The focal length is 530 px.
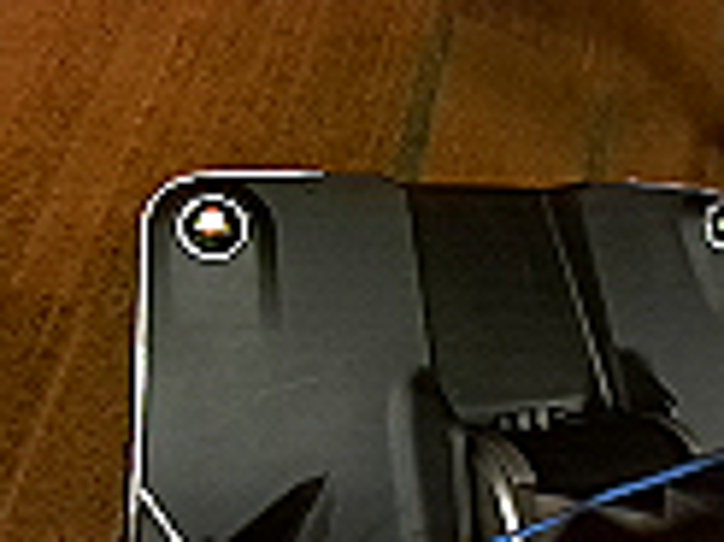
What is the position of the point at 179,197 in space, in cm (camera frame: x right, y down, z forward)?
(-14.6, -5.9, 44.7)

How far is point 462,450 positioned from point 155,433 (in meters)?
0.222

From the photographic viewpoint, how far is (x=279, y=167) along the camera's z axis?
759mm

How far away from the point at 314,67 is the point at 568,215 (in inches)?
17.97

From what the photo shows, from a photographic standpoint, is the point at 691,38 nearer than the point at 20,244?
No

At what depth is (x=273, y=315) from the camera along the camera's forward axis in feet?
1.423

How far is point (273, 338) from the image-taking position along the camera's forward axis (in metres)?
0.429

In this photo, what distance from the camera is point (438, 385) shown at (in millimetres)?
434

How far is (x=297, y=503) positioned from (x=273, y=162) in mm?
689

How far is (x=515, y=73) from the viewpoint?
0.896 metres

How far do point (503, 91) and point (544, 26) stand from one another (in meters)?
0.169

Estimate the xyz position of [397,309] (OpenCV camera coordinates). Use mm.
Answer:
(30, 32, 450)

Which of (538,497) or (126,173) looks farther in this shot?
(126,173)

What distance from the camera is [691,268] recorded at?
1.755ft

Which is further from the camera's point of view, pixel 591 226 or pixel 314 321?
pixel 591 226

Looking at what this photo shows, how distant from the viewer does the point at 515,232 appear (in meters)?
0.528

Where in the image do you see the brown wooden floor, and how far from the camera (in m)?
(61, 150), 0.705 m

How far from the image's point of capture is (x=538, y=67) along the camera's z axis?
0.911 m
